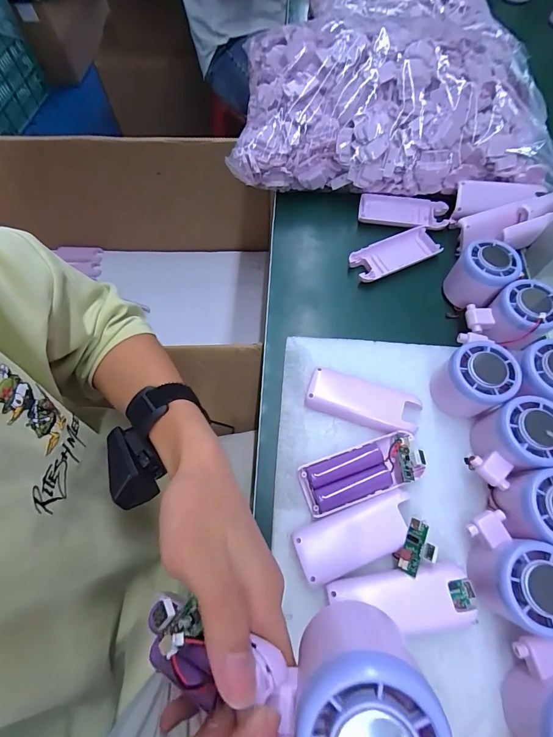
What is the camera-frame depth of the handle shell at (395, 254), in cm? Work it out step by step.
Edges: (350, 267), (428, 235)
Physical size across the line of sight ≈ 9.9 cm
Size in pixels = √((428 - 350)² + (267 - 235)²) = 84 px
Focal length ≈ 360 px
Depth = focal length · physical size / size in pixels = 360 · 9.9 / 84 = 42.4 cm
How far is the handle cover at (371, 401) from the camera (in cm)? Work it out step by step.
Edges: (308, 387), (417, 422)
Physical size across the line of sight ≈ 10.9 cm
Size in pixels = √((417 - 308)² + (422 - 387)²) = 114 px
Depth = focal length · physical size / size in pixels = 360 · 10.9 / 114 = 34.4 cm
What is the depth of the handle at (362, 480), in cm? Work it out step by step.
Edges: (305, 494), (422, 451)
Physical size across the line of sight ≈ 10.7 cm
Size in pixels = √((422 - 305)² + (494 - 451)²) = 125 px
Depth = focal length · physical size / size in pixels = 360 · 10.7 / 125 = 30.8 cm
